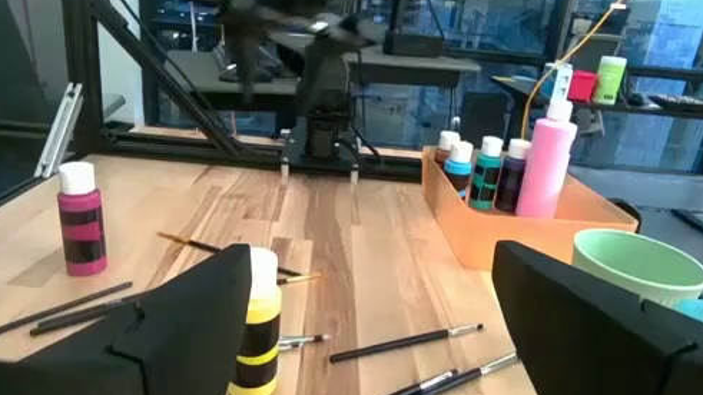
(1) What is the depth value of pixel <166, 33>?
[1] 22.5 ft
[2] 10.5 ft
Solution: 2
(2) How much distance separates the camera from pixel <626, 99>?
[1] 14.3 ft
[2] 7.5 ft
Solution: 2
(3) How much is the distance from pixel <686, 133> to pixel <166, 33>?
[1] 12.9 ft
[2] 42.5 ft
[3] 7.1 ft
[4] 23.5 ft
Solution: 1
